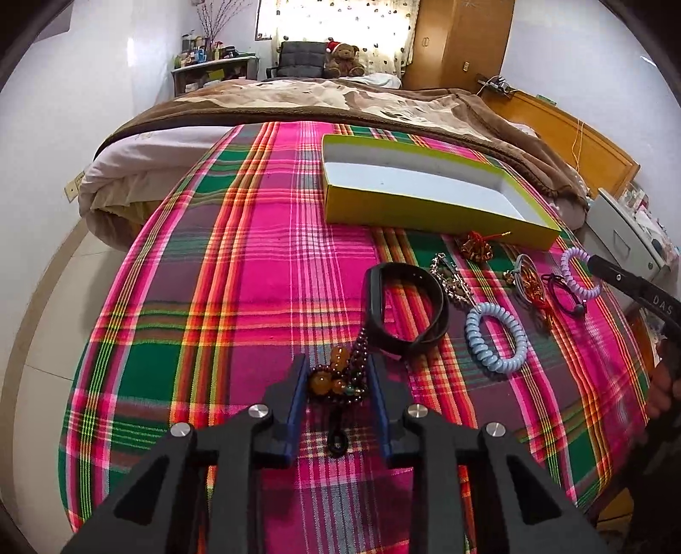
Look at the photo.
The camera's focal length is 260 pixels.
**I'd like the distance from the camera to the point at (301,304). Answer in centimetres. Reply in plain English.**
Relative to the camera, the point at (301,304) sits at a depth of 15.5 centimetres.

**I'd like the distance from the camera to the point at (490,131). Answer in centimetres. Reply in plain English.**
Relative to the camera, the point at (490,131) sits at a depth of 101.7 centimetres.

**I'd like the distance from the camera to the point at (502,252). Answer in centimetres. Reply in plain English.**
Relative to the camera, the point at (502,252) sits at a depth of 22.2 centimetres.

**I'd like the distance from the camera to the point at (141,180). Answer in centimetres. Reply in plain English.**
Relative to the camera, the point at (141,180) sits at a depth of 45.2 centimetres.

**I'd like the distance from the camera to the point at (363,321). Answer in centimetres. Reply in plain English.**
Relative to the camera, the point at (363,321) sits at a depth of 14.3 centimetres.

